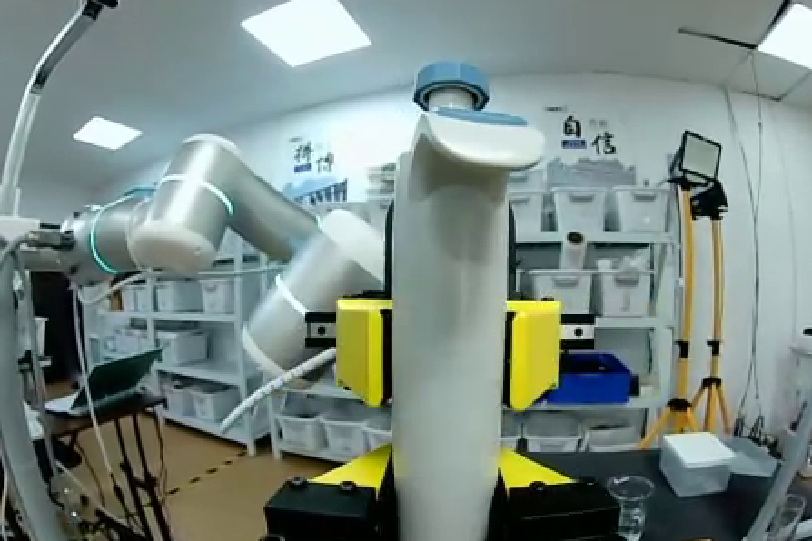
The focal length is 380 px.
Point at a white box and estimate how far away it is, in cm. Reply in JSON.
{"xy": [569, 285], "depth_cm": 171.7}
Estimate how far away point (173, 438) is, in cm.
230.9
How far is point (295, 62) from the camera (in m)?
1.98
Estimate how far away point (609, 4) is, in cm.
143.6
